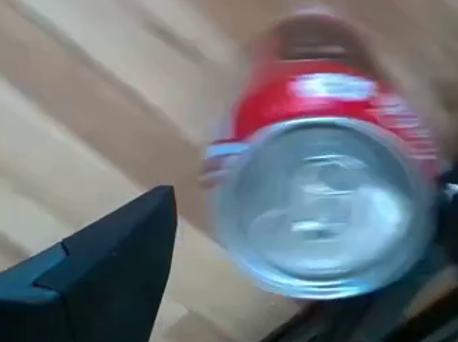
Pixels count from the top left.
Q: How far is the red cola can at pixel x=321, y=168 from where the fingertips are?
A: 10 millimetres
